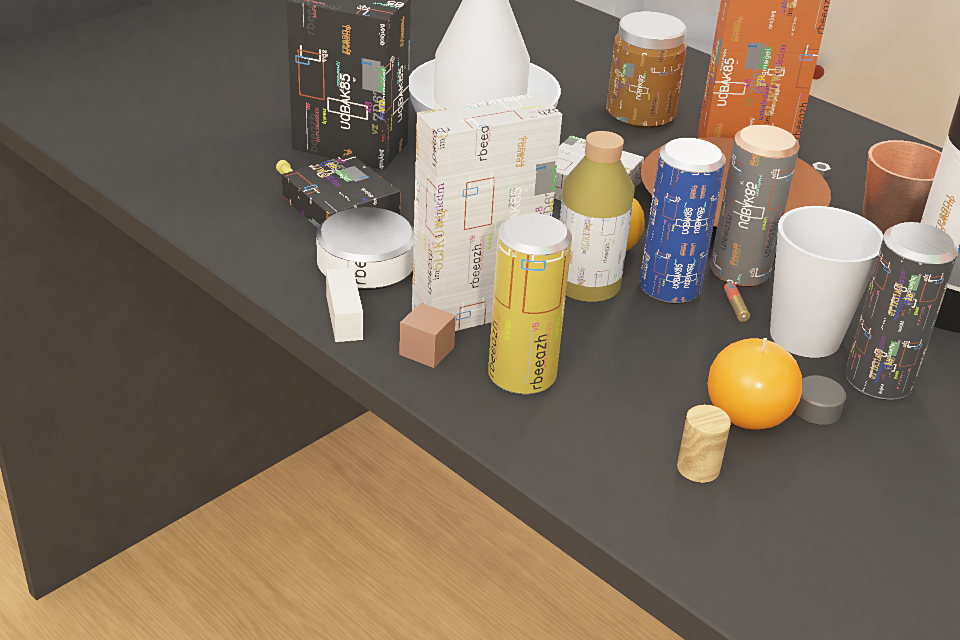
Comparing how far the cylinder near x=820, y=400 and the box near x=337, y=189 are from the camera, the farther is the box.
In this image, the depth of the can near x=367, y=246 is roughly 104.4 centimeters.
The camera sees point x=69, y=526 at a depth of 182.2 centimeters.
